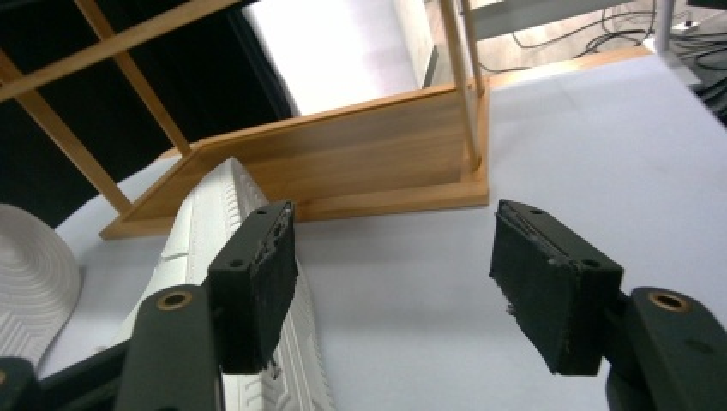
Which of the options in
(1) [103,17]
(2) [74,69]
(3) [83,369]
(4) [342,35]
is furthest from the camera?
(4) [342,35]

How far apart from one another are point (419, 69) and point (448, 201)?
189.9 cm

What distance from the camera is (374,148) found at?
40.1cm

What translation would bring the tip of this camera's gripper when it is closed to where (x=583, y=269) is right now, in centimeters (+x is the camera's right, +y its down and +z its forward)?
(3.1, 0.5, -4.6)

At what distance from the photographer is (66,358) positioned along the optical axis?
1.011 ft

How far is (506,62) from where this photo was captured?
2.05 metres

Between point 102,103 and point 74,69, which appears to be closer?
point 74,69

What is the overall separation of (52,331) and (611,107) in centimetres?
51.9

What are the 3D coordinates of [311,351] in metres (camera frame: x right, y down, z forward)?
(-0.027, 0.078, 0.198)

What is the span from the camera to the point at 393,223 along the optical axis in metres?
0.30

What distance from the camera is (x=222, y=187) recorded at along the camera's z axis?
21.4 cm

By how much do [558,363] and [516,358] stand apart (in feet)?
0.43

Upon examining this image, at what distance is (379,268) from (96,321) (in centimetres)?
27.0

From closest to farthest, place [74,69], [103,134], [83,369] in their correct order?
[83,369], [74,69], [103,134]

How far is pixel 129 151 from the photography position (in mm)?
1499

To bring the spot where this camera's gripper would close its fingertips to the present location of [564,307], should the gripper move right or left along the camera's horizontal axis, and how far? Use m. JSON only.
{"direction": "right", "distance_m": 0.029}

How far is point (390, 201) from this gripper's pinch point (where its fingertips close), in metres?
0.20

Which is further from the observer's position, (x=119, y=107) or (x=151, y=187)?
(x=119, y=107)

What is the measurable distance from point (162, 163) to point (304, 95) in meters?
1.53

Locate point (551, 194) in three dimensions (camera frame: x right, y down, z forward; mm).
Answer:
(137, -8, 269)

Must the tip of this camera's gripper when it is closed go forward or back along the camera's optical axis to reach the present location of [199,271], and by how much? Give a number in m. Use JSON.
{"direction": "forward", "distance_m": 0.061}

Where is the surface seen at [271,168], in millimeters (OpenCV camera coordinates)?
(-109, -44, 448)

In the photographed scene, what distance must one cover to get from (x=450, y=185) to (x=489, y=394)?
162 millimetres

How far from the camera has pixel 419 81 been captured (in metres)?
2.01

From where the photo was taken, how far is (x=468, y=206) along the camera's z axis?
0.29m

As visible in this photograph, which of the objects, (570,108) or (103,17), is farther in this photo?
(103,17)

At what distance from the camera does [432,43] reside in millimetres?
2393
